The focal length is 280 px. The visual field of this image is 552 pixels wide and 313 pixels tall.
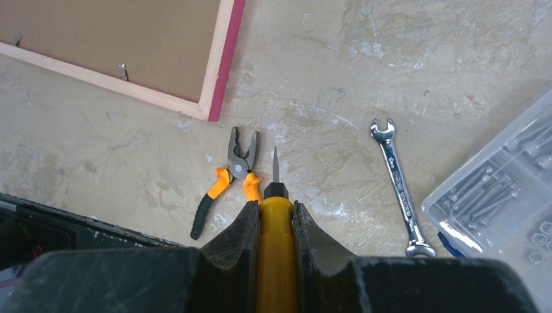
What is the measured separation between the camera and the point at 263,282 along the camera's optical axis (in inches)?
3.67

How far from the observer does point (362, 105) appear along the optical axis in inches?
9.78

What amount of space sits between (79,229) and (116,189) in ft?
0.321

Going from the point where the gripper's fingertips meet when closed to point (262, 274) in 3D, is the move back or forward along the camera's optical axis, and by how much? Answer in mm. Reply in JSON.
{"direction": "back", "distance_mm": 52}

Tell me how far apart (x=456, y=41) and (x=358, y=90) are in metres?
0.082

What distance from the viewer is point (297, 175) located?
276 millimetres

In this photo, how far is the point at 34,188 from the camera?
0.410 meters

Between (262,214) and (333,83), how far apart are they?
0.168 meters

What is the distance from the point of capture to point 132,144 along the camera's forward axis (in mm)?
339

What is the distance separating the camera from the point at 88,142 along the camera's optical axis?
0.363 m

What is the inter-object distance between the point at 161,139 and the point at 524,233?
353 mm

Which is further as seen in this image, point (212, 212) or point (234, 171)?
point (212, 212)

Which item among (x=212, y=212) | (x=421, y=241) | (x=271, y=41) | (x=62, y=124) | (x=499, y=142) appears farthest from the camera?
(x=62, y=124)

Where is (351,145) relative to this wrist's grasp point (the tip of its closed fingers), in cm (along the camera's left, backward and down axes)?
(-6.5, -10.8, -4.0)

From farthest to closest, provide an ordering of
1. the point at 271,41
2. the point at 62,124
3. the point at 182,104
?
the point at 62,124, the point at 182,104, the point at 271,41

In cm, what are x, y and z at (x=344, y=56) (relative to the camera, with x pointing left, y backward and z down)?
(-5.5, -24.8, -9.2)

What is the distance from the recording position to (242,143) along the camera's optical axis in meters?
0.291

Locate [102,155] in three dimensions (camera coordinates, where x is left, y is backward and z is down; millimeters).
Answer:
(228, -357, -6)

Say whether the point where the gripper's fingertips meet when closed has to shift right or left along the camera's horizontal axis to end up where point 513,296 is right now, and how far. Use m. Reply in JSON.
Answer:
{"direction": "right", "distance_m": 0.028}

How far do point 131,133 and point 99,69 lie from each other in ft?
0.268

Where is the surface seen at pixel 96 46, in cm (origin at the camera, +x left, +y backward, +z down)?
(21.5, -32.5, -13.2)

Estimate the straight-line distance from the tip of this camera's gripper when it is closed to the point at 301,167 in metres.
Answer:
0.129

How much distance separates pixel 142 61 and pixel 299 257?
1.001 ft

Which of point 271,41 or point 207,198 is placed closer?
point 271,41

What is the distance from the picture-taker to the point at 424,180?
0.785 ft

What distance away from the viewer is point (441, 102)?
228 mm
